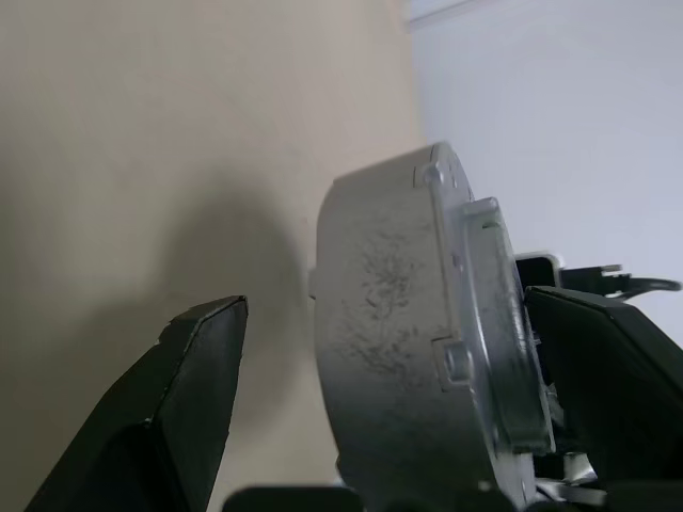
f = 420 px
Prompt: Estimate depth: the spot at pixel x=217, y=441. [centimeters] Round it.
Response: The depth is 8 cm.

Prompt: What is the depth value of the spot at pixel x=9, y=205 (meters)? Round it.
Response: Its depth is about 0.09 m.

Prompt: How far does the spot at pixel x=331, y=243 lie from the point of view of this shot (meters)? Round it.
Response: Roughly 0.09 m from the viewpoint.

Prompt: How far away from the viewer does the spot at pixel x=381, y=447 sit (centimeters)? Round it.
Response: The depth is 8 cm.

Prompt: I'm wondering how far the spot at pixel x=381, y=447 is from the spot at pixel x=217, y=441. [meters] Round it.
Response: The distance is about 0.03 m.

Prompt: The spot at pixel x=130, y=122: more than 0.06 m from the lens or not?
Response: Yep

